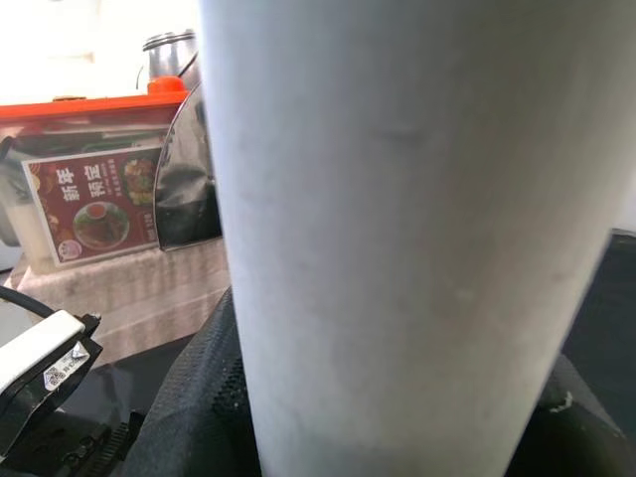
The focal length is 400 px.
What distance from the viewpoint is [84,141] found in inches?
22.47

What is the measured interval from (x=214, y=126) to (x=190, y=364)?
3.6 cm

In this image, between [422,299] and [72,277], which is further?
[72,277]

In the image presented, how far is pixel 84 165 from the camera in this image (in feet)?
1.901

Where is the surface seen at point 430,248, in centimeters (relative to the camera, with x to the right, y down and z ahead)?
(1.3, 0.1, 4.6)

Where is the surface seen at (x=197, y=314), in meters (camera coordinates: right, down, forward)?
(-0.212, 0.137, 0.737)

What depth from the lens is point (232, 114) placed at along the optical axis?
0.154 feet

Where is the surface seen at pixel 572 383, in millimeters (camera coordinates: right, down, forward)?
(42, 23, 65)

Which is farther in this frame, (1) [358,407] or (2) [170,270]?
(2) [170,270]

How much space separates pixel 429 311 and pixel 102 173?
64.3 centimetres

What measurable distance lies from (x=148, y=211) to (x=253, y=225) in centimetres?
64.2

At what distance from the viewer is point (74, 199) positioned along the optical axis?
0.587 metres

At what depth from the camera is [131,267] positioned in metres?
0.648

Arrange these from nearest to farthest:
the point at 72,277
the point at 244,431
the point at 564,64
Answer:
1. the point at 564,64
2. the point at 244,431
3. the point at 72,277

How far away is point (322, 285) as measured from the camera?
5.0 cm

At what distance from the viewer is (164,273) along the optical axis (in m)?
0.680

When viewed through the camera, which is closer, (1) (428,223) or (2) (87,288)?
(1) (428,223)

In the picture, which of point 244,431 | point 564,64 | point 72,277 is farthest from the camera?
point 72,277

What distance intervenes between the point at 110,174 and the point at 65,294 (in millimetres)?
195

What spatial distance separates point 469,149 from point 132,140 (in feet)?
2.110

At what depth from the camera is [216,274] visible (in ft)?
2.421

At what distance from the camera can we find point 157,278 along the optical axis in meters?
0.676

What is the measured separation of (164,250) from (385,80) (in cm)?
67.3
